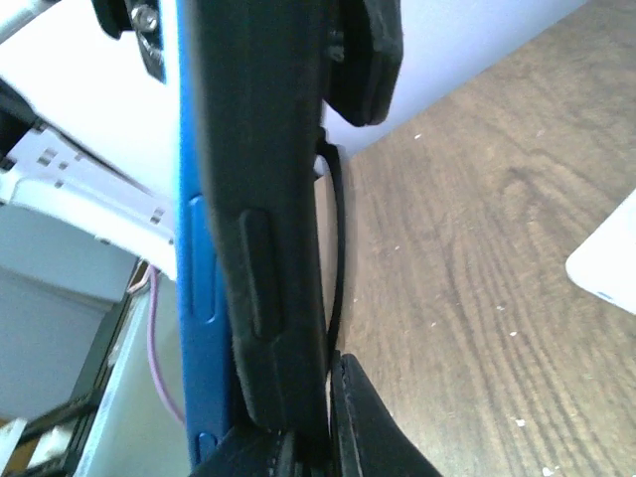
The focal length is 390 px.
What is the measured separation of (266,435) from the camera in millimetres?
58

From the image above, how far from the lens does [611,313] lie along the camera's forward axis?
0.283 meters

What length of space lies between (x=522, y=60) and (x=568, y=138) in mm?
174

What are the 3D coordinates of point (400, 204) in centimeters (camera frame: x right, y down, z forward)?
(10.9, -4.4, 49.8)

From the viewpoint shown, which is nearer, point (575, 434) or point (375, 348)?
point (575, 434)

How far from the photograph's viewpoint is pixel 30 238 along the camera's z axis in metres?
2.981

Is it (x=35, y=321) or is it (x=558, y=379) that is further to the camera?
(x=35, y=321)

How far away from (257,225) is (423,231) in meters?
0.421

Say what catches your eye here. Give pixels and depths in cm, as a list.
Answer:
- black case wall (269, 249): 4.9 cm

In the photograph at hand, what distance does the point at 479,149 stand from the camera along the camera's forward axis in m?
0.462

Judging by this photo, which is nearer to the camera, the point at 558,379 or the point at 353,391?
the point at 353,391

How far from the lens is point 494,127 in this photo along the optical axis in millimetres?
466

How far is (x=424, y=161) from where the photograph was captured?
1.686 ft

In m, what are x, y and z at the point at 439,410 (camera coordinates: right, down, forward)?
(0.104, 0.145, 0.323)

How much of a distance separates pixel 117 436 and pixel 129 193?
456 millimetres

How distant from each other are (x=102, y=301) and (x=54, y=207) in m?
3.367

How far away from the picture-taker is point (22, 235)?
2.951 meters

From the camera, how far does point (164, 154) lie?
70.2 cm
